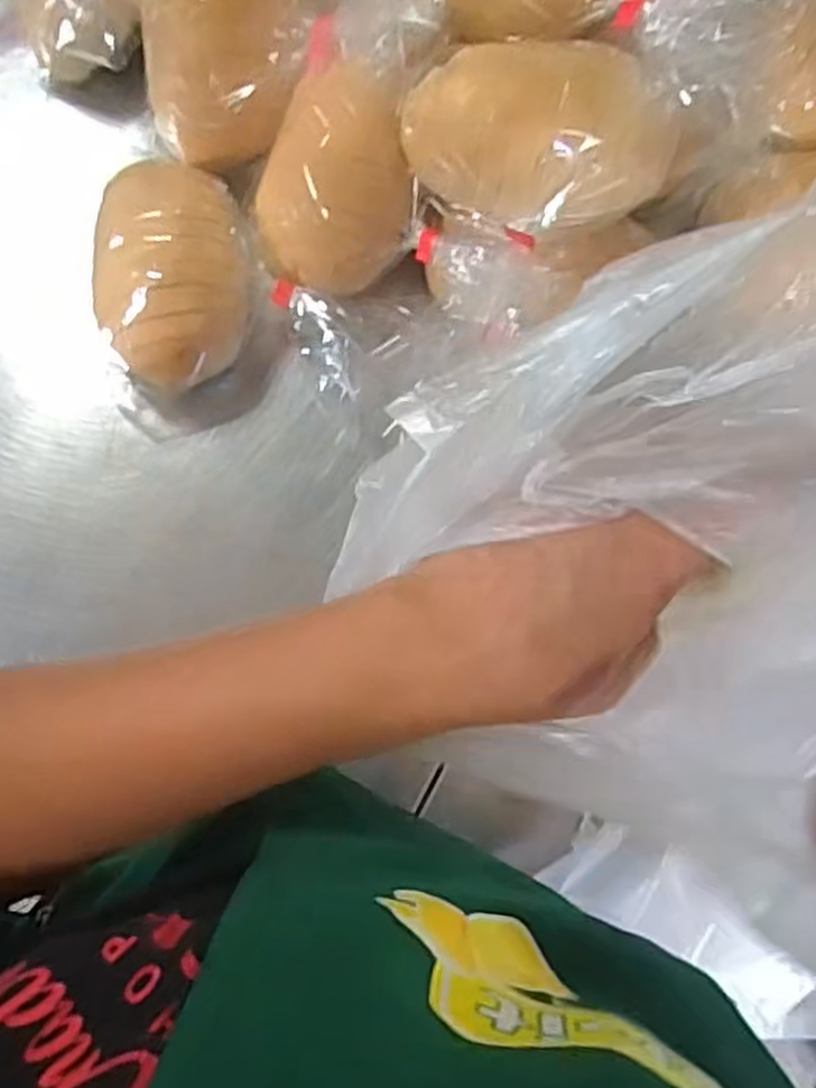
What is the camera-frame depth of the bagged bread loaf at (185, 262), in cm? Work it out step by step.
Opposite edges: (175, 160), (175, 394)
True size across the line of sight ≈ 13.0 cm
Size in pixels = 394 - 160 = 234 px
Focal length ≈ 850 px
Distance from the camera = focal length · true size / size in pixels = 850 · 13.0 / 234 = 47.2 cm
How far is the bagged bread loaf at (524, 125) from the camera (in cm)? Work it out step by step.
Opposite edges: (400, 136), (680, 136)
True size across the line of sight ≈ 13.0 cm
Size in pixels = 680 - 400 = 280 px
Distance from the camera = focal length · true size / size in pixels = 850 · 13.0 / 280 = 39.5 cm
